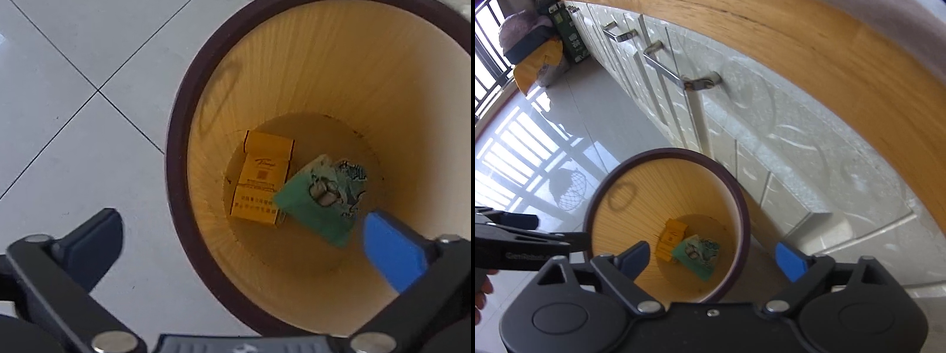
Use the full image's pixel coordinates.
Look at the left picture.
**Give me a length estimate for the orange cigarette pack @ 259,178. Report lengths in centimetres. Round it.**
~10 cm.

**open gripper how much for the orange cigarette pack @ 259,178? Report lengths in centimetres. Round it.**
~5 cm.

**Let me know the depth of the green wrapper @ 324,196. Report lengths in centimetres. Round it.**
~45 cm.

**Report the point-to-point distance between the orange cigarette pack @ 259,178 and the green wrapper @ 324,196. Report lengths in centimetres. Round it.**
~8 cm.

